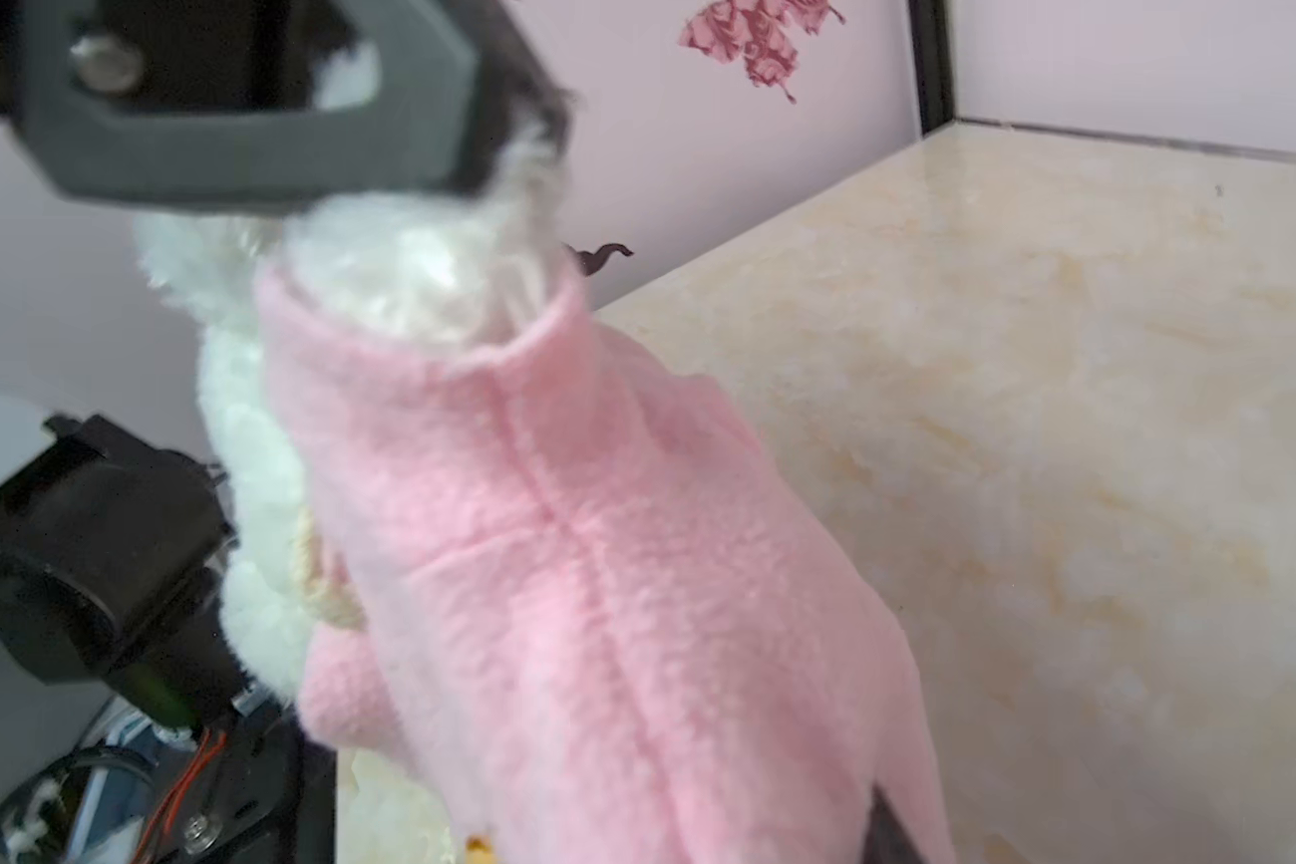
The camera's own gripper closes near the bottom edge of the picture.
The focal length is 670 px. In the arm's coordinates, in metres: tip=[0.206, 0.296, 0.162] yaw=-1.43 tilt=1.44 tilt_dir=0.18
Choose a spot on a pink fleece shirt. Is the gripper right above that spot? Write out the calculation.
Pink fleece shirt: at (631, 664)
Going straight down, the gripper lands at: (725, 814)
Error right in the image ≈ 0.004 m
Error up in the image ≈ -0.011 m (measured in the arm's xy plane; from this camera angle, the point appears above the landing spot)
Image right, in the arm's axes = (cos(yaw), sin(yaw)) = (cos(-1.43), sin(-1.43)) = (0.140, -0.990)
Image up, in the arm's axes = (-sin(yaw), cos(yaw)) = (0.990, 0.140)
Move = error right × image right + error up × image up = 0.004 × (0.140, -0.990) + (-0.011) × (0.990, 0.140) = (-0.010, -0.005) m
Target = tip + move = (0.206, 0.296) + (-0.010, -0.005) = (0.196, 0.291) m
Distance to move = √((-0.010)² + (-0.005)²) = 0.011 m
Lined up (within 0.02 m)? 0.011 < 0.02, so yes
